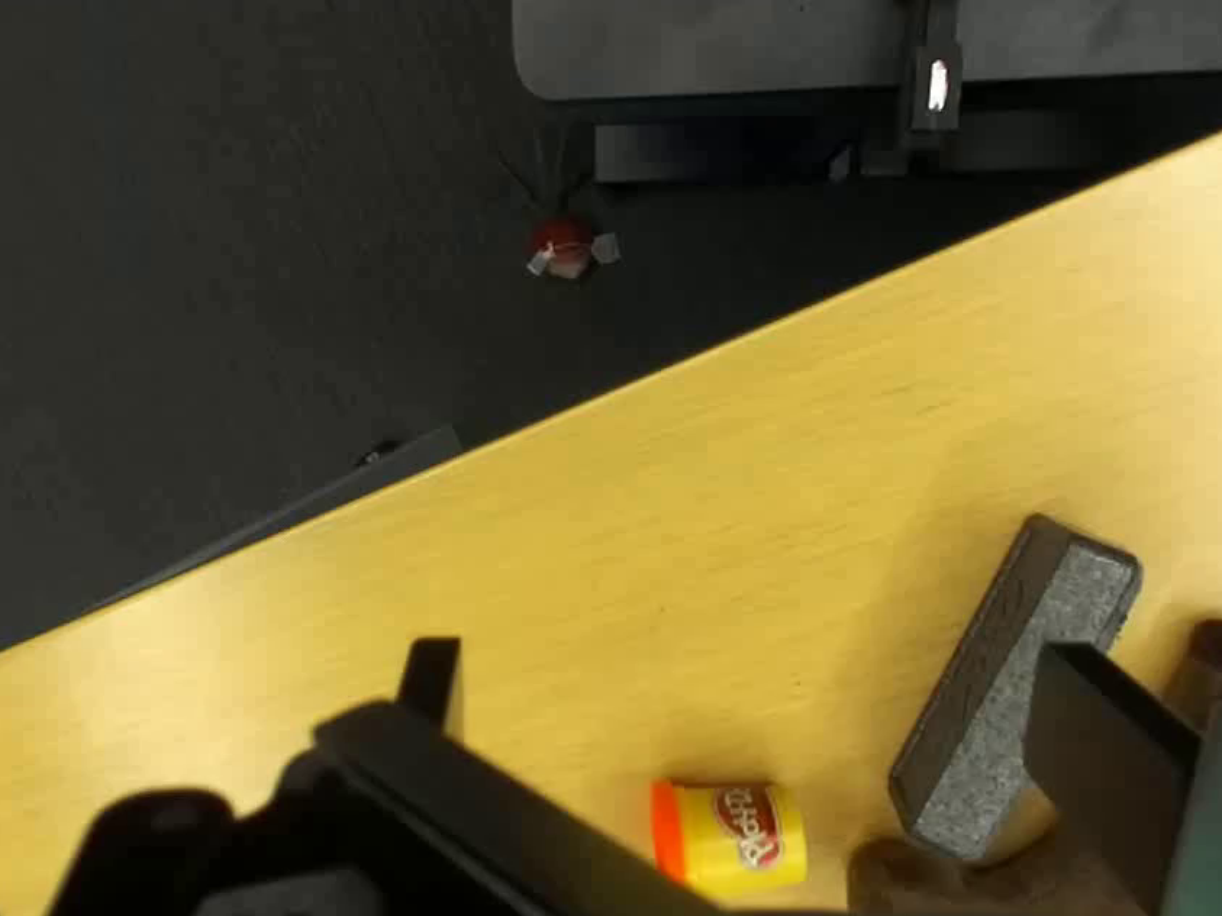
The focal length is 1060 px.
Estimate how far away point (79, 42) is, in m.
1.225
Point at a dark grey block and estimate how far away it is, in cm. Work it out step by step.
Location: (1063, 589)
Endpoints: (927, 842), (1091, 540)
Span in the image = √((1091 − 927)² + (842 − 540)²) = 344 px
Real span ≈ 12.3 cm
Distance = focal length × real span / span in the image = 1060 × 12.3 / 344 = 37.9 cm
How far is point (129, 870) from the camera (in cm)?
9.4
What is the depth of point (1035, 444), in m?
0.408
